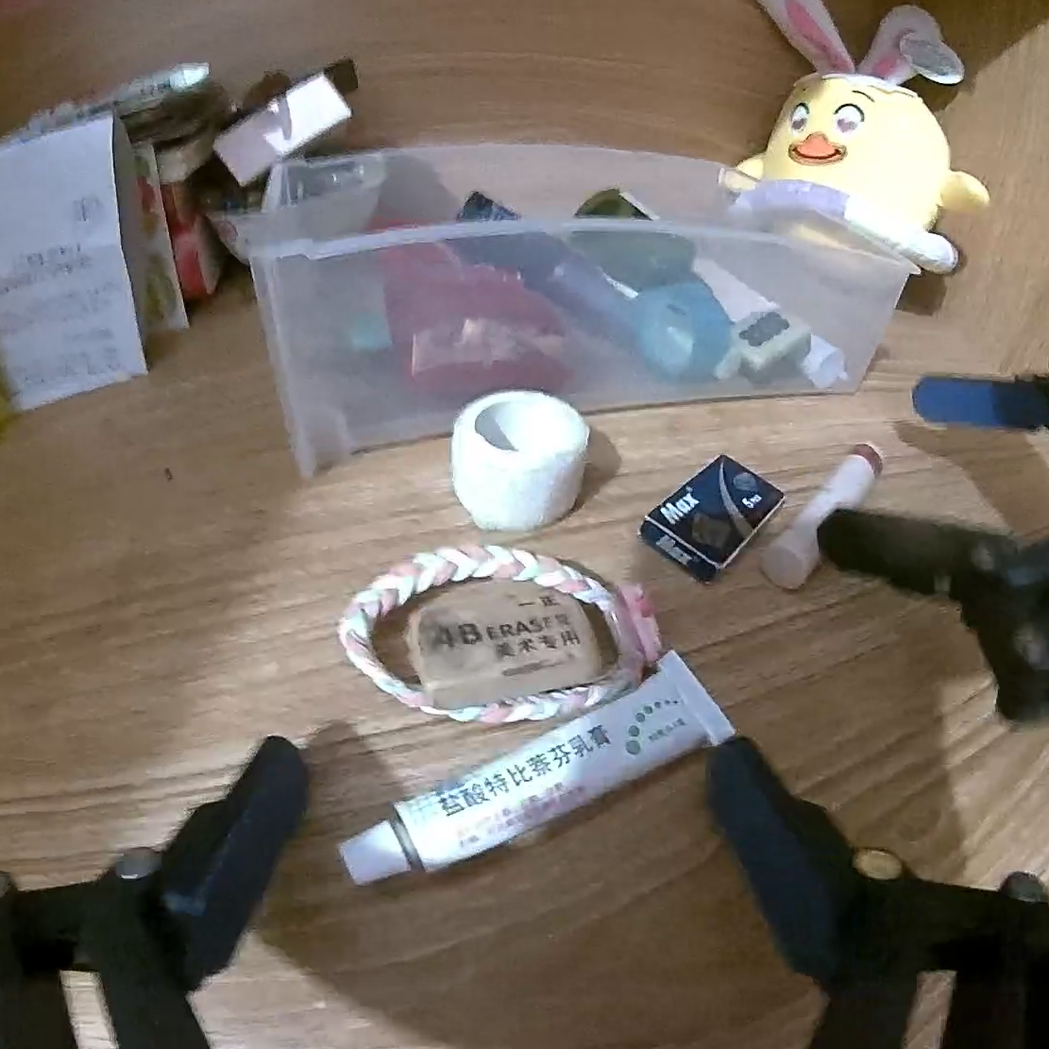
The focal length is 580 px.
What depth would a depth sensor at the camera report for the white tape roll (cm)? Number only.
16

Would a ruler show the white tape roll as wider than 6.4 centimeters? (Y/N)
N

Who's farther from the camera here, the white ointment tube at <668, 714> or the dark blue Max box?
dark blue Max box

